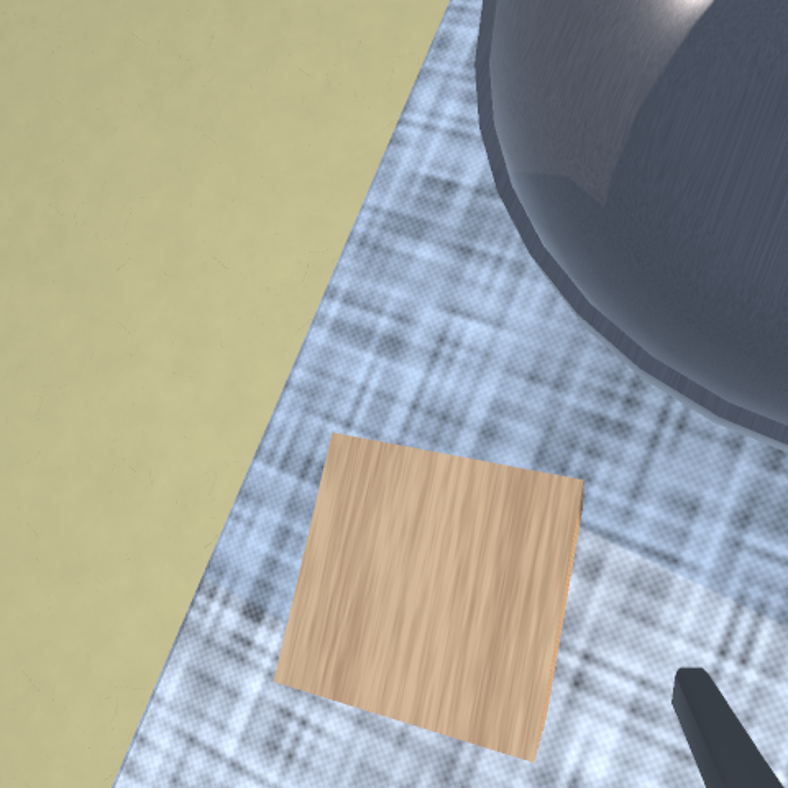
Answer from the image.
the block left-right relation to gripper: left
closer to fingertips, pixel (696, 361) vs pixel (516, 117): pixel (696, 361)
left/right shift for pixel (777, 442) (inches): 1 to the right
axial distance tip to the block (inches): 2
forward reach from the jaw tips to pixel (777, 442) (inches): 2
